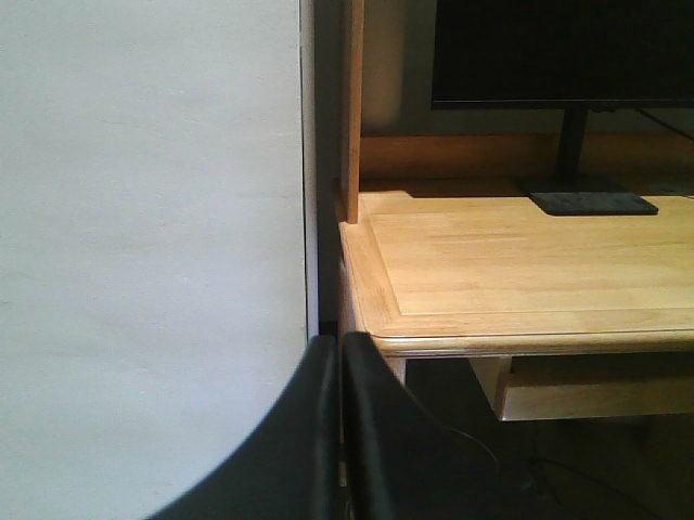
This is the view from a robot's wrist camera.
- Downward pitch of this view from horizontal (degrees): 26°
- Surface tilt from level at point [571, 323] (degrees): 0°
